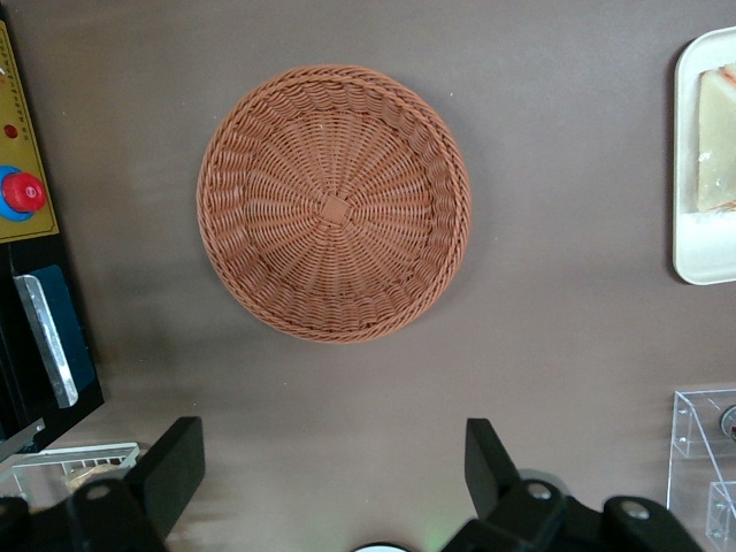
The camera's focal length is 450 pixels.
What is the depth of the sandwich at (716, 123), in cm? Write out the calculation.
Real size ≈ 14.3 cm
Opposite edges: (716, 69), (716, 209)
Size in pixels = 209 - 69 = 140 px
Depth = focal length · real size / size in pixels = 450 · 14.3 / 140 = 46.0 cm
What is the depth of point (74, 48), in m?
0.496
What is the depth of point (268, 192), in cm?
51.4
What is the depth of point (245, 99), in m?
0.451
